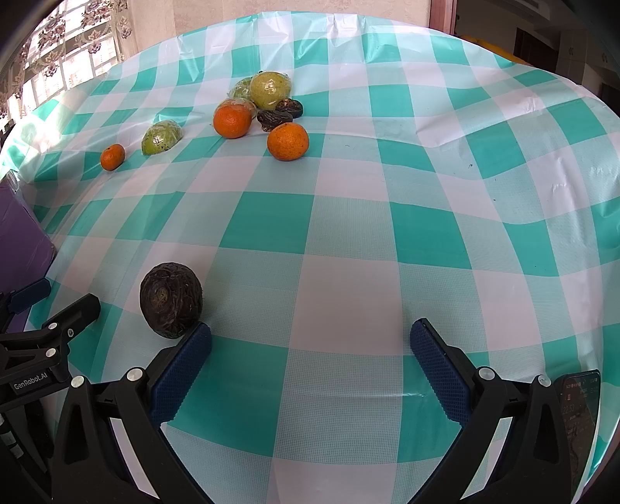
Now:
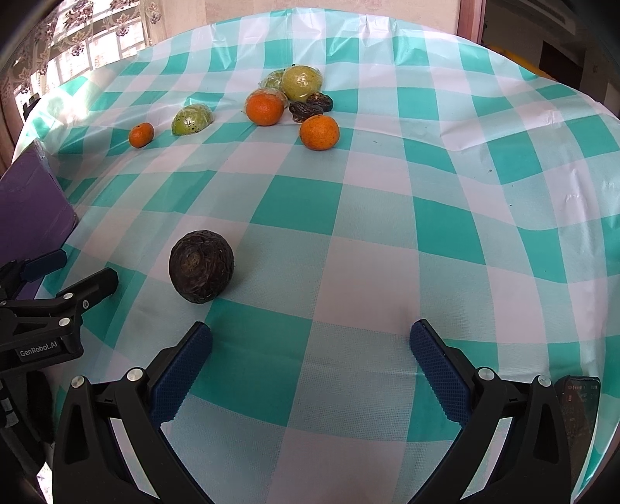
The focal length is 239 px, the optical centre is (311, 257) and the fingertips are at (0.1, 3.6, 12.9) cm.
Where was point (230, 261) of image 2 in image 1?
[198, 294]
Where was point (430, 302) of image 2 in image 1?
[414, 313]
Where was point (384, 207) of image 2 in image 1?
[359, 216]
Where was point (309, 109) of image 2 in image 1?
[277, 117]
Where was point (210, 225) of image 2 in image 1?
[180, 253]
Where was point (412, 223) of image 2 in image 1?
[390, 230]
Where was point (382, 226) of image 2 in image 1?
[358, 238]
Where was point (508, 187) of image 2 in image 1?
[490, 181]
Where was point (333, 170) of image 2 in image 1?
[304, 180]
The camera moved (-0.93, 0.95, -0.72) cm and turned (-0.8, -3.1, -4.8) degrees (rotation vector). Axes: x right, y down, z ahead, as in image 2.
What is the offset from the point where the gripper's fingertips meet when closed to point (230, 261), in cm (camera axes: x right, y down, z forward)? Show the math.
Same point in image 1: (198, 294)
Lens distortion: too large to triangulate
Estimated depth ≈ 11.5 cm
Right of the camera ≈ -4.1 cm
Down from the camera ≈ 0.2 cm
From the fingertips = (right, down, depth) - fingertips = (-4.1, 0.2, 11.5) - (0.1, 3.6, 12.9) = (-4.2, -3.4, -1.4) cm
Would the fingertips close on that exact spot? no
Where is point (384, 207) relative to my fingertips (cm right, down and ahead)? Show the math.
Same point in image 1: (359, 216)
Lens distortion: too large to triangulate
Estimated depth ≈ 16.6 cm
Right of the camera ≈ 5.3 cm
Down from the camera ≈ -3.6 cm
From the fingertips = (right, down, depth) - fingertips = (5.3, -3.6, 16.6) - (0.1, 3.6, 12.9) = (5.2, -7.2, 3.7) cm
Would the fingertips close on that exact spot? no
